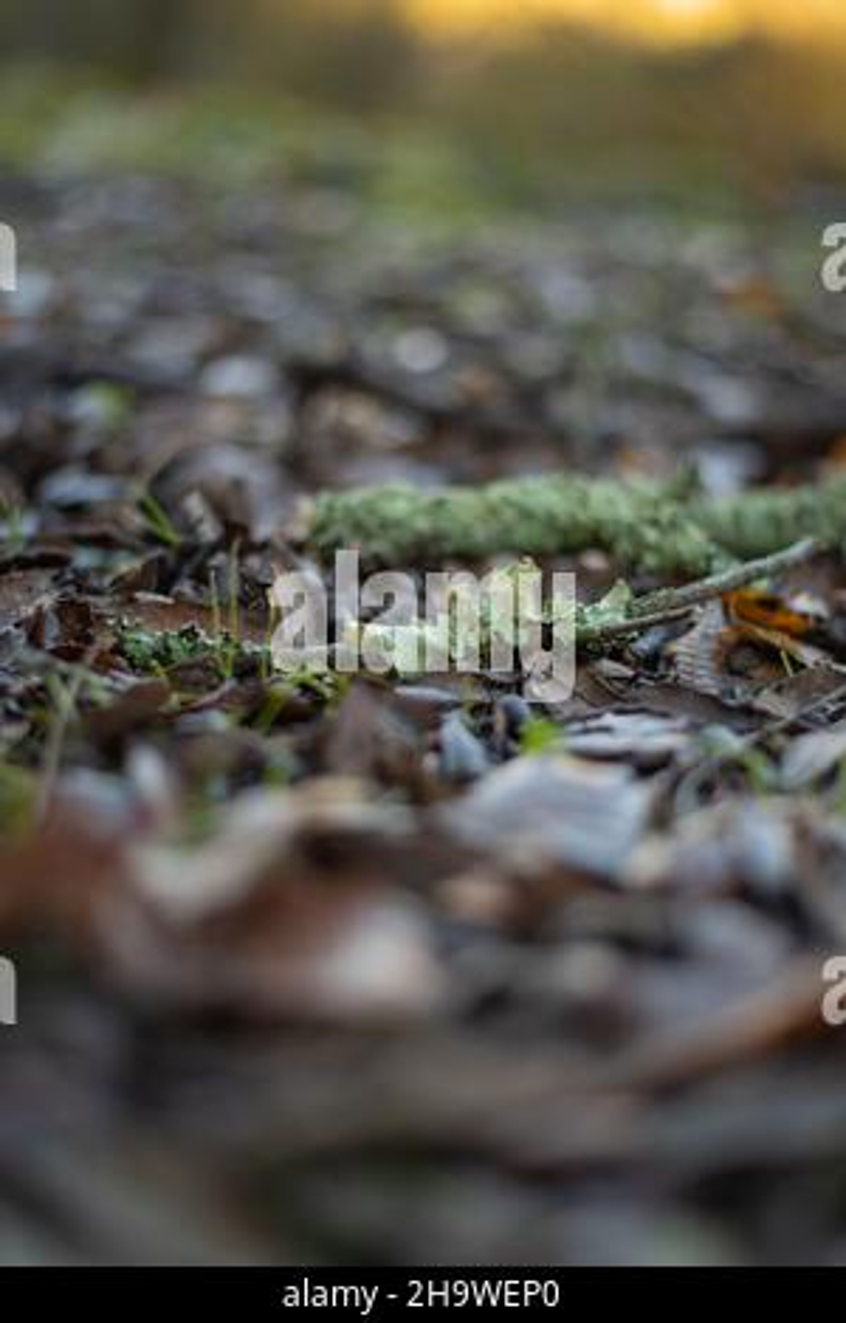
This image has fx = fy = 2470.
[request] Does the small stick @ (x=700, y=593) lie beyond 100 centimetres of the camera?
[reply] no
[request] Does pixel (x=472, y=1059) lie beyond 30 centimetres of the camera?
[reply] yes
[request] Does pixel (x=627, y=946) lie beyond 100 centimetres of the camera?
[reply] no
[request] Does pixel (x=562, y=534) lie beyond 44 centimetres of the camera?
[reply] yes
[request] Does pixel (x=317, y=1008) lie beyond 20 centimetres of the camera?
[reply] yes
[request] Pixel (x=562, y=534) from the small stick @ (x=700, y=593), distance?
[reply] About 11.1 centimetres.
